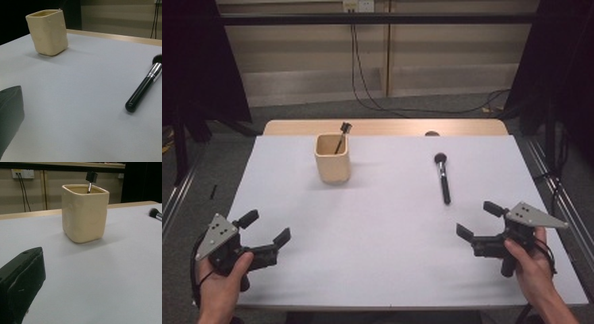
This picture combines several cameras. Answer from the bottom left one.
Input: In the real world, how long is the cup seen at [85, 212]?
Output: Around 5.3 inches.
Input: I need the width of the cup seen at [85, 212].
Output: Around 3.7 inches.
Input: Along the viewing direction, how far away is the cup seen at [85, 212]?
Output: Around 11.0 inches.
